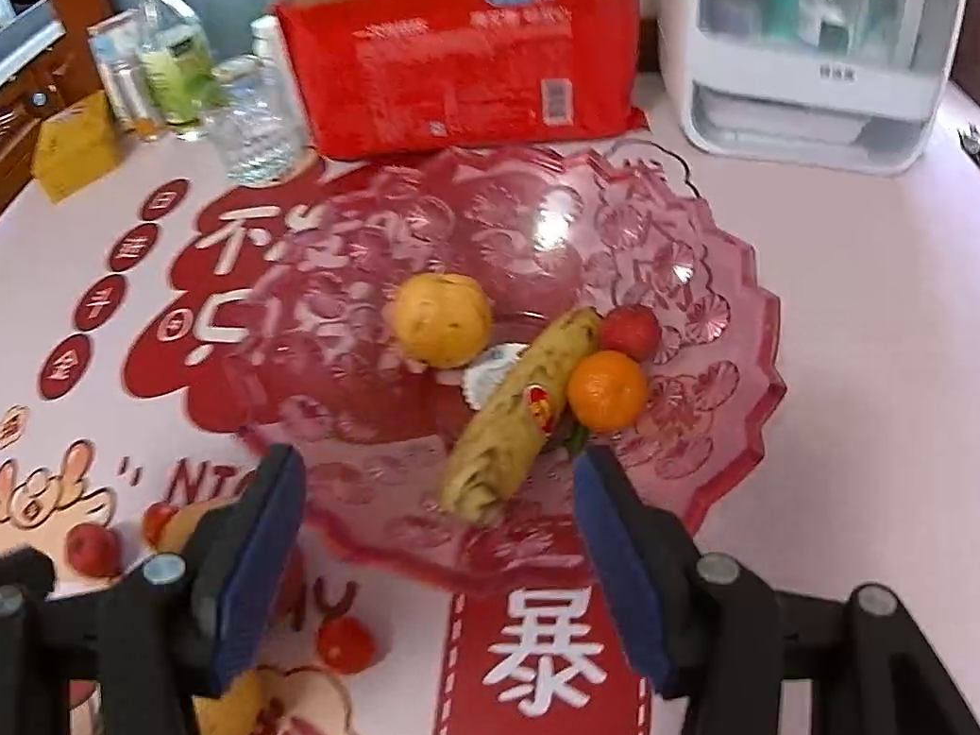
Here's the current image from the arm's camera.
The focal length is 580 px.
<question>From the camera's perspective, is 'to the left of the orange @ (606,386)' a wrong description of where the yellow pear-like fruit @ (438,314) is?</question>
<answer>no</answer>
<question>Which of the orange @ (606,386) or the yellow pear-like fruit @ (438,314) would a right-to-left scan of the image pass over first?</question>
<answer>the orange</answer>
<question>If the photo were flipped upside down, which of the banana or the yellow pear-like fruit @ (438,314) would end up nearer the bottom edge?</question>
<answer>the yellow pear-like fruit</answer>
